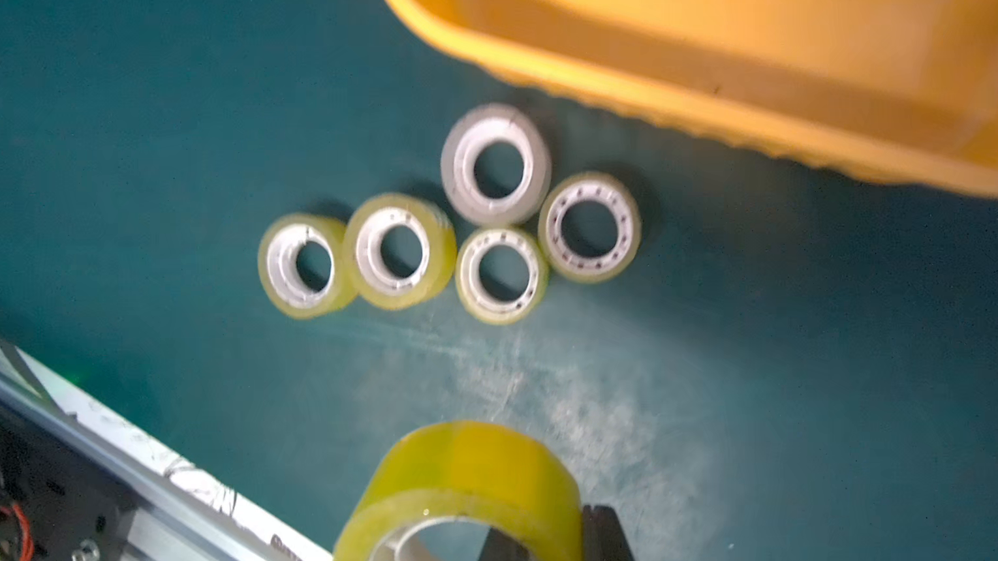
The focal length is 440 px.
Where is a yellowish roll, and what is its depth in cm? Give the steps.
Pixel: (294, 231)
Endpoints: (259, 273), (346, 258)
Size in pixels = sqrt((346 - 259)**2 + (273 - 258)**2) = 88 px
Physical size ~ 4.2 cm
Distance = focal length * physical size / size in pixels = 440 * 4.2 / 88 = 21.0 cm
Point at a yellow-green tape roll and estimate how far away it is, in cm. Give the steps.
Pixel: (485, 307)
Endpoints: (455, 276), (547, 276)
Size in pixels = 547 - 455 = 92 px
Physical size ~ 4.0 cm
Distance = focal length * physical size / size in pixels = 440 * 4.0 / 92 = 19.1 cm
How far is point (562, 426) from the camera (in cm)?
20.6
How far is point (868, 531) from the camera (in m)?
0.188
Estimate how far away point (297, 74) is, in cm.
21.3
